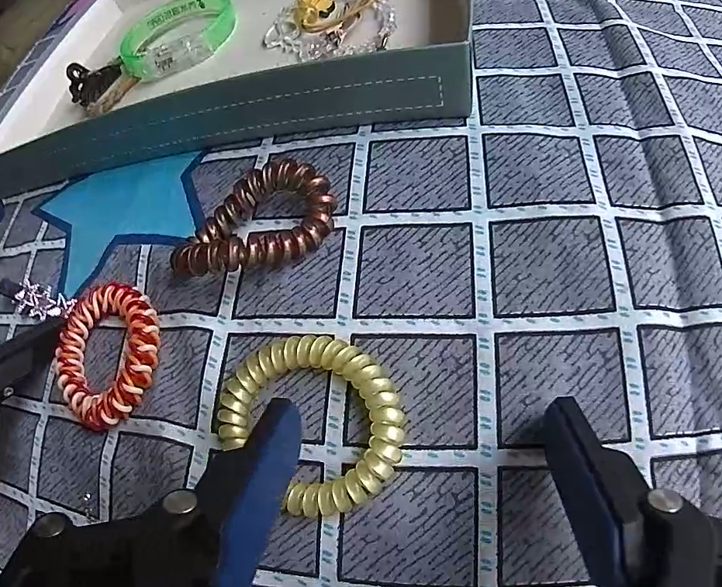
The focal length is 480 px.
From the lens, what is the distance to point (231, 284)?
16.5 centimetres

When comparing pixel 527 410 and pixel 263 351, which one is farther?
pixel 263 351

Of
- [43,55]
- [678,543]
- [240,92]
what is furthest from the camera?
[43,55]

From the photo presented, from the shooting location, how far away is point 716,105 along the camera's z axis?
0.503ft

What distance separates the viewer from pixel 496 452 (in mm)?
120

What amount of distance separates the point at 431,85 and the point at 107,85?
0.21 m

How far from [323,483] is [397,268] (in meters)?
0.07

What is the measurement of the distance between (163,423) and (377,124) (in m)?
0.14

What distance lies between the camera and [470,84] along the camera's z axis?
0.528 feet

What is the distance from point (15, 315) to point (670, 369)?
10.69 inches

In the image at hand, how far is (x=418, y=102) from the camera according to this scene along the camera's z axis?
17.1cm

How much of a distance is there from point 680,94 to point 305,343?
18.3 cm

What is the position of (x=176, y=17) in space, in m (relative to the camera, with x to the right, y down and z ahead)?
(-0.129, -0.181, 0.263)

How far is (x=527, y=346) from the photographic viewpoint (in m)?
0.13

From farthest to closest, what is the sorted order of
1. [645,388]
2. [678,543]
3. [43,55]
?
[43,55] > [645,388] > [678,543]

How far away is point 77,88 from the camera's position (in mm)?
239

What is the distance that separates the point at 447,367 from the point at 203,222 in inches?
4.41

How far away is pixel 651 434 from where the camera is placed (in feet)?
0.36

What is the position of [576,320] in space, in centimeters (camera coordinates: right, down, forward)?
(6.3, 0.8, 13.1)

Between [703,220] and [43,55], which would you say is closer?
[703,220]

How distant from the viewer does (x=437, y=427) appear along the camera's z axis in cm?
12.7

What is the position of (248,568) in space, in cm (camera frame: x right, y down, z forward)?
(-2.2, 5.1, 7.7)

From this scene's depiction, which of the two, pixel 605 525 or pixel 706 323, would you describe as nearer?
pixel 605 525
